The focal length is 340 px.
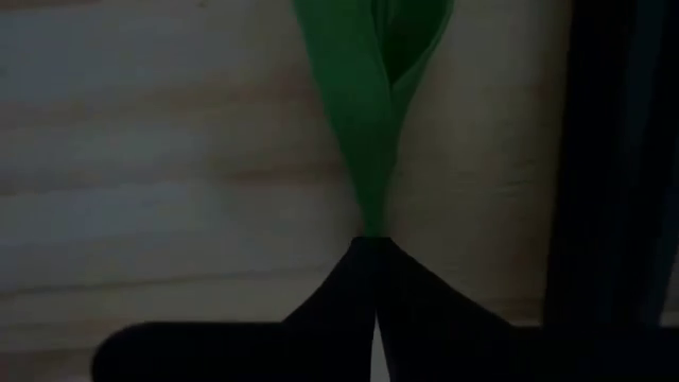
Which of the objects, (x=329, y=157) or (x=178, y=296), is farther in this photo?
(x=178, y=296)

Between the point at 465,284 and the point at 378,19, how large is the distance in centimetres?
8.6

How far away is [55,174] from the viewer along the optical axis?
0.364 feet

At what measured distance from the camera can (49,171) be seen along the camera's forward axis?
111mm

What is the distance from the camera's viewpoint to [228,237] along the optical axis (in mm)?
115

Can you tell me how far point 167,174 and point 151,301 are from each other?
0.051 meters

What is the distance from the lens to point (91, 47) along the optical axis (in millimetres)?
97

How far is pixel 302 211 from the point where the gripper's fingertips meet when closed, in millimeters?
26

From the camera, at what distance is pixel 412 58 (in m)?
0.091

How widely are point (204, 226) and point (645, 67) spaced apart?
126mm

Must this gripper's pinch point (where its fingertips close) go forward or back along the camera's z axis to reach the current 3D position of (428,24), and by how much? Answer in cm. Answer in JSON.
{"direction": "back", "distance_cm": 2.1}

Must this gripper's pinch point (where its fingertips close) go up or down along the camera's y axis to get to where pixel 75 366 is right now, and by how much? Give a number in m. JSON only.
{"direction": "down", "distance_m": 0.052}

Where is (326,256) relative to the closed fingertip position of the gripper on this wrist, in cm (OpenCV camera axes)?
(-1.6, 0.3, 0.6)

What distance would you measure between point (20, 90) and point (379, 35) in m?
0.106

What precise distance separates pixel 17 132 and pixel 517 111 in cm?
15.0

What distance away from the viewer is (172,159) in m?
0.107

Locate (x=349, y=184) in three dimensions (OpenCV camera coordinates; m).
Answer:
(0.002, -0.003, 0.107)

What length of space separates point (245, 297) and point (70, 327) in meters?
0.072

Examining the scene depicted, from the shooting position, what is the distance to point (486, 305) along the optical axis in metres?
0.118

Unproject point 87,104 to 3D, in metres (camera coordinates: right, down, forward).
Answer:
(-0.076, -0.026, 0.103)

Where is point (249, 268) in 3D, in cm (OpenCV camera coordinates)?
(-3.2, 2.6, 11.9)

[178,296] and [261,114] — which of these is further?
[178,296]

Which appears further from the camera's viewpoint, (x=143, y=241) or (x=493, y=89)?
(x=143, y=241)

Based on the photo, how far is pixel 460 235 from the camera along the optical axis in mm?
110

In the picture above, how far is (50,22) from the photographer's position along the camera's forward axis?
0.096 meters
